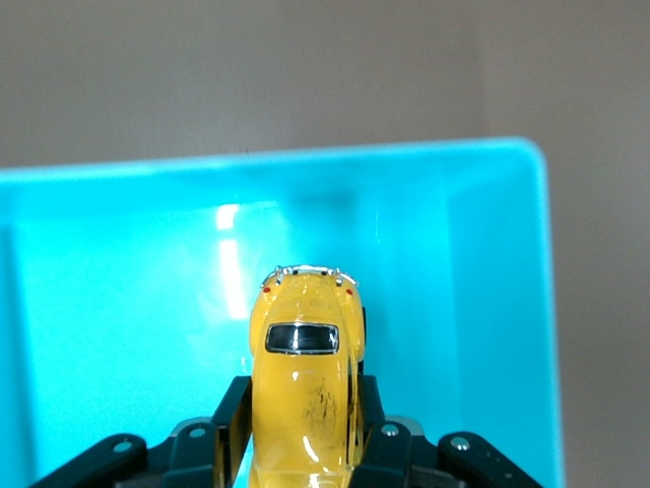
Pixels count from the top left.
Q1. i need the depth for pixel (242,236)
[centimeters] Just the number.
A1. 26.9

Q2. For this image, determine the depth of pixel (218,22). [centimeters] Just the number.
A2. 26.9

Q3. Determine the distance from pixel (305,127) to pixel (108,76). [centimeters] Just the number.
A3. 13.8

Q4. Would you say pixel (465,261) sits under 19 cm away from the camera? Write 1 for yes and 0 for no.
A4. 0

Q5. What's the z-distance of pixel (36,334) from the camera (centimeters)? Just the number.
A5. 26.4

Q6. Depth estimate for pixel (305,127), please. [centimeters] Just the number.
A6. 27.2

